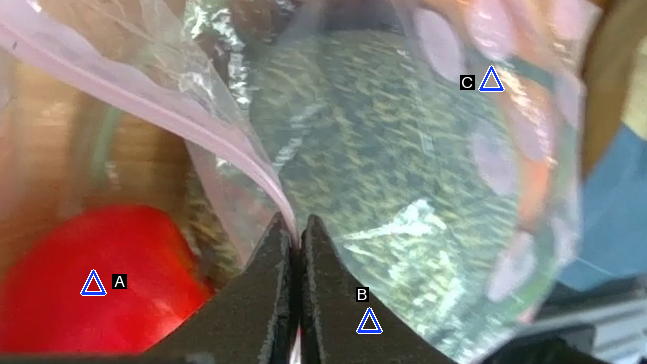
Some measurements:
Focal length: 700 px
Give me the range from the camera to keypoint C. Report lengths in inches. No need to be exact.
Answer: 11
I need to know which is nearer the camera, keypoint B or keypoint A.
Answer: keypoint B
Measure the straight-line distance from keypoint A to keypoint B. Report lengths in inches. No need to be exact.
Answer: 6
